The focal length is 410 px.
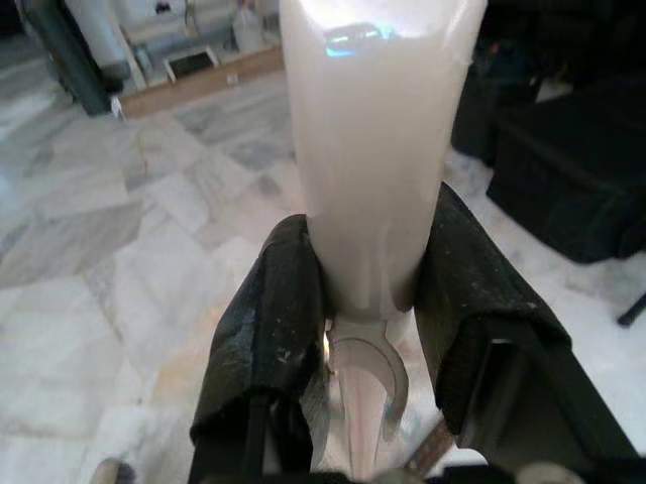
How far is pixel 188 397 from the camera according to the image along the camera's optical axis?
2.892 ft

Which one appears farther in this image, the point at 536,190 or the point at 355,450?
the point at 536,190

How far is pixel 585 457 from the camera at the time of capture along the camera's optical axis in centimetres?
6.9

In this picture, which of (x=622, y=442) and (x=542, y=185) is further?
(x=542, y=185)

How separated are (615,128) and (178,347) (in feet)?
3.749

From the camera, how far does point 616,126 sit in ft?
3.106

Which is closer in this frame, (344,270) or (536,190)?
(344,270)

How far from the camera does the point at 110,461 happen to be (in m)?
0.767

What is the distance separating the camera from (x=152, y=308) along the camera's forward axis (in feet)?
3.482

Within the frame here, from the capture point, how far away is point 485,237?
0.228ft

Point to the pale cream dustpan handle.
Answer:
[368, 132]

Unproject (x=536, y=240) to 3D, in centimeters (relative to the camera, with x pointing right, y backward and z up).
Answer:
(55.1, -105.4, -0.9)

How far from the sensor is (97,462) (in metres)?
0.818

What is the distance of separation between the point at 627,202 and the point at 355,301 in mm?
998

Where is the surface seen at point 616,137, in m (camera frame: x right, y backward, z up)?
(0.662, -0.921, 0.224)

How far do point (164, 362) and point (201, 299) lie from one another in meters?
0.179

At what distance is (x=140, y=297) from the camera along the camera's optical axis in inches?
42.97

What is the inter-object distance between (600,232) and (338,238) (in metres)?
1.048
